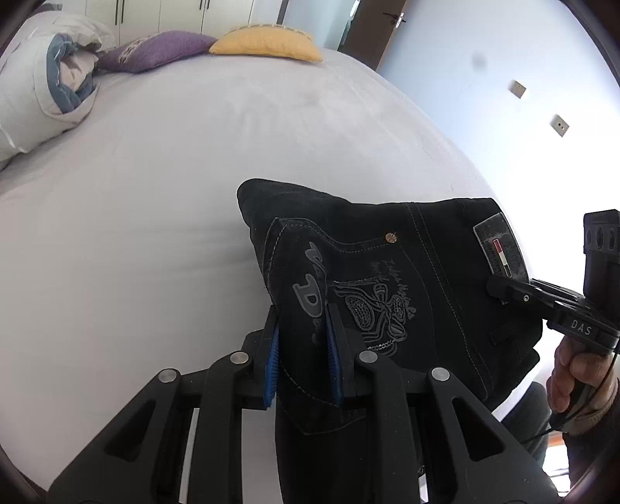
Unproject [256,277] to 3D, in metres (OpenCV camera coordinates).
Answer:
(-0.042, 0.022, 0.202)

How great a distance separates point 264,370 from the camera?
0.224 feet

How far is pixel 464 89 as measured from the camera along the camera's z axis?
3.278 feet

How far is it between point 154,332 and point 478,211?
317mm

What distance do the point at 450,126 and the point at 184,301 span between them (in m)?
1.710

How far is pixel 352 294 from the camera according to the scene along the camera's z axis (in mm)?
143

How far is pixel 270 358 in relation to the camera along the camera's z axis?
0.074 metres

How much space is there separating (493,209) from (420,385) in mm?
235

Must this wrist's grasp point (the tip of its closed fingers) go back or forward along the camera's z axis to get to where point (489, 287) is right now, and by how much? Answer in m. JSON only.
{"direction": "forward", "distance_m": 0.032}

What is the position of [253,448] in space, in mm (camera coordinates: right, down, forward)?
(-39, 149, 132)

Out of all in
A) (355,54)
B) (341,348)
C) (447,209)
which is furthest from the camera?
(355,54)

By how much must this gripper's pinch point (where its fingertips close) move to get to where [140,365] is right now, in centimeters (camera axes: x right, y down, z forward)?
(-12.2, 5.1, 0.1)

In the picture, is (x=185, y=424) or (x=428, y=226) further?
(x=428, y=226)

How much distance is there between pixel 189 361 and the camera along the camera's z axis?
14.9 cm

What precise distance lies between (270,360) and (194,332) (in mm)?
116

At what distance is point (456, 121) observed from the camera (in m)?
1.149

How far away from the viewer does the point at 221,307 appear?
0.587ft

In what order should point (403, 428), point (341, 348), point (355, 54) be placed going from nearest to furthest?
point (403, 428) → point (341, 348) → point (355, 54)

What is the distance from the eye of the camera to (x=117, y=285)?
0.157 meters

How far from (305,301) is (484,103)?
1.620 m

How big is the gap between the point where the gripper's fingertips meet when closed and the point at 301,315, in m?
0.029

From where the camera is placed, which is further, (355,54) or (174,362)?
(355,54)

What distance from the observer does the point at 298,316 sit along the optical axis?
10.1 cm

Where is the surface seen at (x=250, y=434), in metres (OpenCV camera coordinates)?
(-0.041, 0.139, 0.138)

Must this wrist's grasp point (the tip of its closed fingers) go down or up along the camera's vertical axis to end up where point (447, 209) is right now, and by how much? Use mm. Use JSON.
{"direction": "up", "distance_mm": 75}

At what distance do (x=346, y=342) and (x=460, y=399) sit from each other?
0.047 meters

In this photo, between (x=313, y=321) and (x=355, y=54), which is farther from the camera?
(x=355, y=54)
